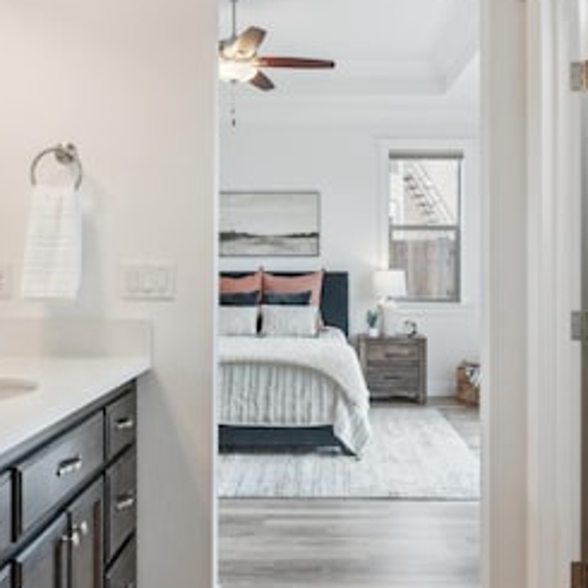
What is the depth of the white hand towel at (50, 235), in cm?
219.3
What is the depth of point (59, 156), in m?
2.293
